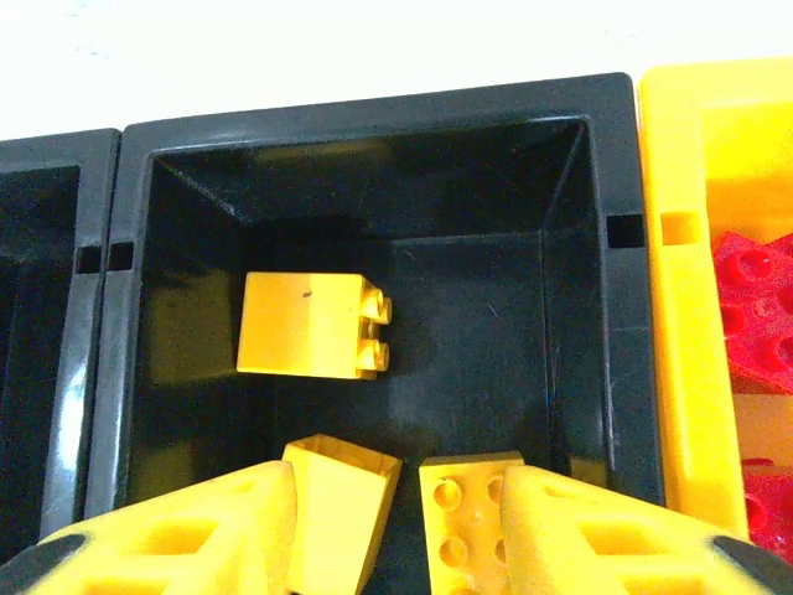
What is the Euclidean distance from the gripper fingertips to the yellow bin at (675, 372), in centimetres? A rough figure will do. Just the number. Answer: 6
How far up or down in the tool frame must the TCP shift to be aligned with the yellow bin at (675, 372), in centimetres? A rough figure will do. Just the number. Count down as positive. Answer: -2
